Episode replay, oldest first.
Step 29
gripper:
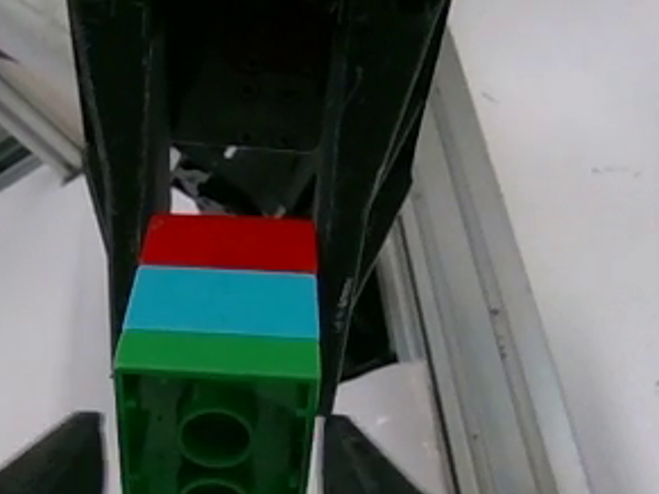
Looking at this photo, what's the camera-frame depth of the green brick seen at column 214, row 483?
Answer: about 14.7 cm
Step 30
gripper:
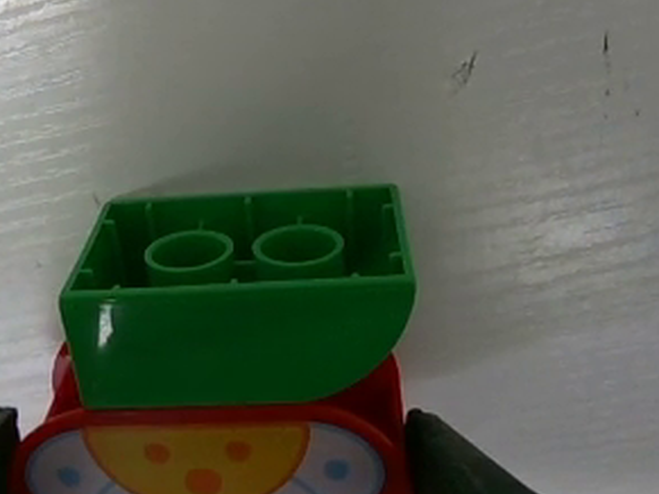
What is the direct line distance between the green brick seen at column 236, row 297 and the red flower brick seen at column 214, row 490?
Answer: about 3.4 cm
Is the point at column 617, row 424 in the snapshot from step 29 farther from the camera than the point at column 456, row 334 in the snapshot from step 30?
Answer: yes
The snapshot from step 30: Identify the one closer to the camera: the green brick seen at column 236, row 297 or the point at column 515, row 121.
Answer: the green brick seen at column 236, row 297
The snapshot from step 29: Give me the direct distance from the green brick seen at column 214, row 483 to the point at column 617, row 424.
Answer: about 33.1 cm
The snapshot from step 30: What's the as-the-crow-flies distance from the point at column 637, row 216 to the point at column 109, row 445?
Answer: about 9.0 cm
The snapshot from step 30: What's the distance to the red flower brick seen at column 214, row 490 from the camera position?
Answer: about 13.1 cm
